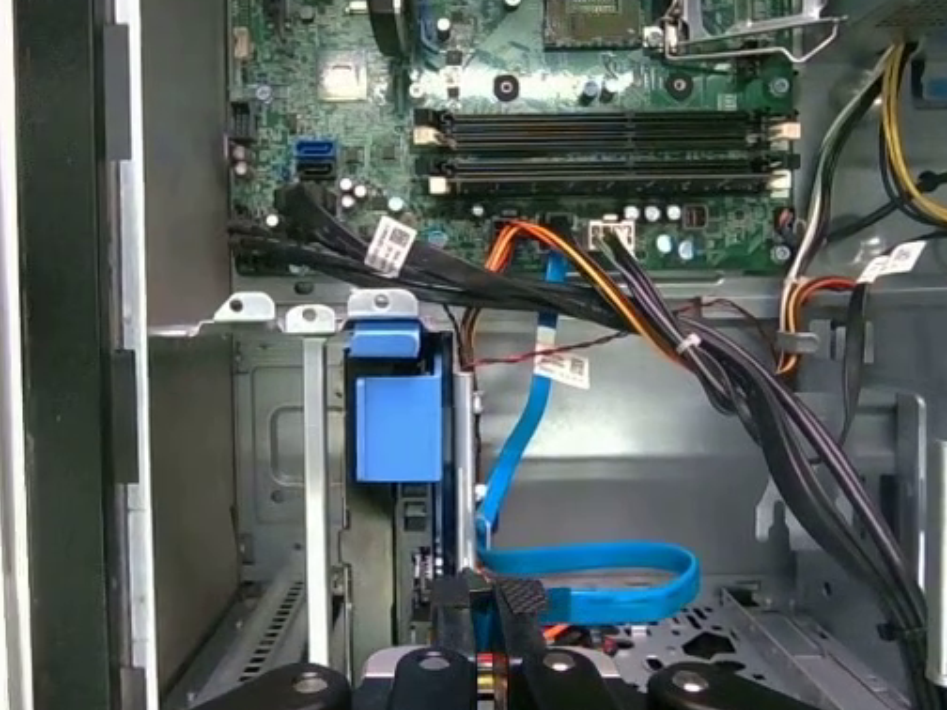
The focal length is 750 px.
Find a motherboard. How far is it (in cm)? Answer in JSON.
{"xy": [453, 64], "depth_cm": 32.4}
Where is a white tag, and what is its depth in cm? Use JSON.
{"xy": [391, 243], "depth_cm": 25.6}
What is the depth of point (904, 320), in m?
0.25
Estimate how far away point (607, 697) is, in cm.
10.4
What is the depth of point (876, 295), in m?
0.26
